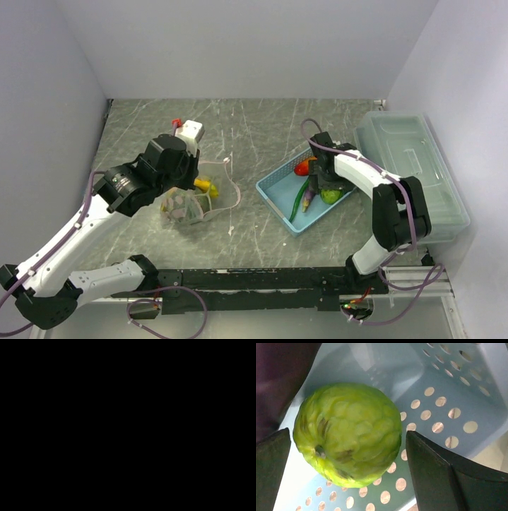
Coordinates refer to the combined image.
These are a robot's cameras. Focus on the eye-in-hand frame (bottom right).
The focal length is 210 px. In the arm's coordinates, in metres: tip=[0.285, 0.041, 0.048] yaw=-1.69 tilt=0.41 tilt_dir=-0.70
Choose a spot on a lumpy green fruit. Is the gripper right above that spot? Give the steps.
Lumpy green fruit: at (348, 433)
Going straight down, the gripper lands at: (348, 434)
Error right in the picture ≈ -0.005 m
Error up in the picture ≈ 0.023 m
Picture right, in the arm's axes = (cos(yaw), sin(yaw)) = (cos(-1.69), sin(-1.69)) = (-0.119, -0.993)
Picture up, in the arm's axes = (-sin(yaw), cos(yaw)) = (0.993, -0.119)
Move = error right * picture right + error up * picture up = -0.005 * (-0.119, -0.993) + 0.023 * (0.993, -0.119) = (0.023, 0.002) m
Goal = tip + move = (0.285, 0.041) + (0.023, 0.002) = (0.308, 0.043) m
Length of the move = sqrt(0.023^2 + 0.002^2) = 0.023 m
Lined up (within 0.02 m)? 0.023 >= 0.02, so no
